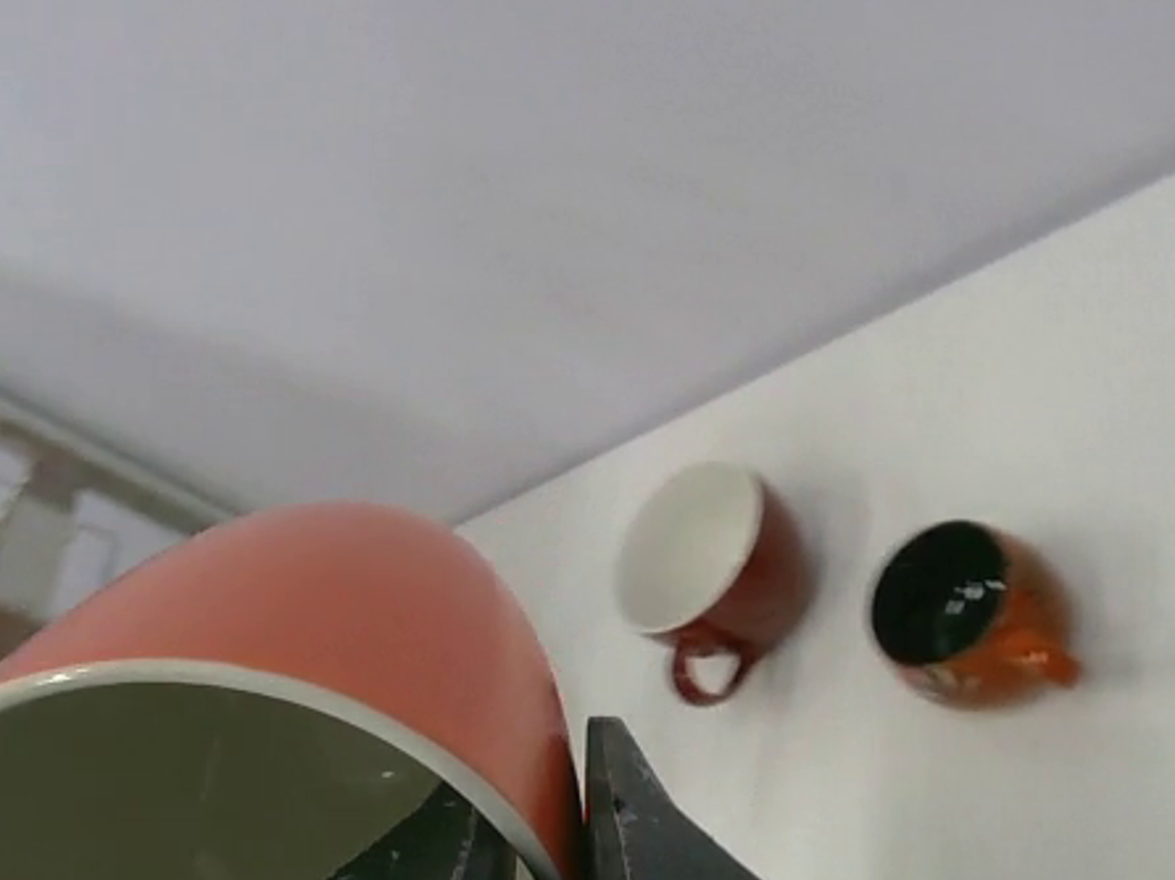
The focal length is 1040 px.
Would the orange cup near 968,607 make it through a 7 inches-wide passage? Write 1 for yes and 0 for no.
1

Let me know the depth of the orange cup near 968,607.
0.481 meters.

